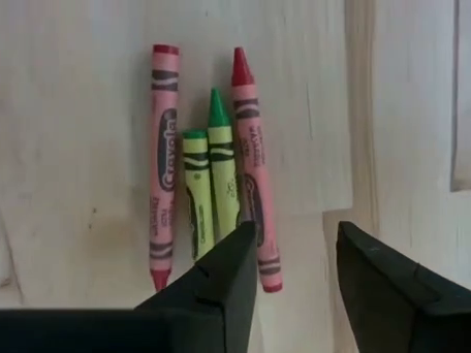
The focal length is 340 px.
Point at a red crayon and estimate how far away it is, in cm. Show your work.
Position in the image: (245, 89)
Endpoints: (238, 47), (271, 292)
Size in the image = √((271 − 238)² + (292 − 47)²) = 247 px
Actual size ≈ 9.2 cm
Depth = focal length × actual size ÷ size in the image = 340 × 9.2 ÷ 247 = 12.7 cm
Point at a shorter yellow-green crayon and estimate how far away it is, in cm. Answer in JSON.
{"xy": [194, 137], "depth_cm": 11.6}
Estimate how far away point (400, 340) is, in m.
0.067
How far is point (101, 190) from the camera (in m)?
0.122
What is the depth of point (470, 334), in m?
0.048
